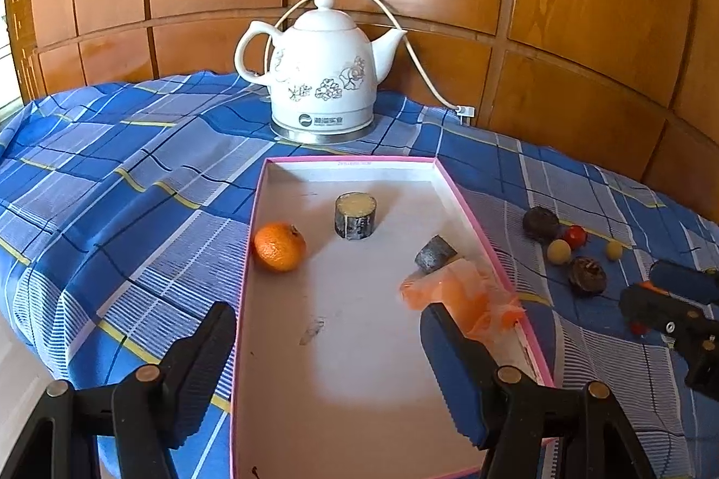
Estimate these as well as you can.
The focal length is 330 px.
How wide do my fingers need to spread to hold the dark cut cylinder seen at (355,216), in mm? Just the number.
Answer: 35
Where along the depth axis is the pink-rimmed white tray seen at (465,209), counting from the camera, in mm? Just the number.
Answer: 286
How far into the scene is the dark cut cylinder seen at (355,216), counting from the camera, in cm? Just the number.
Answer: 27.5
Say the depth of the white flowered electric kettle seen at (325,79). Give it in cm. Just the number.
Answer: 38.3
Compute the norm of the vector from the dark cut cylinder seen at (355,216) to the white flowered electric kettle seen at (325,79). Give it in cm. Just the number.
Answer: 20.1
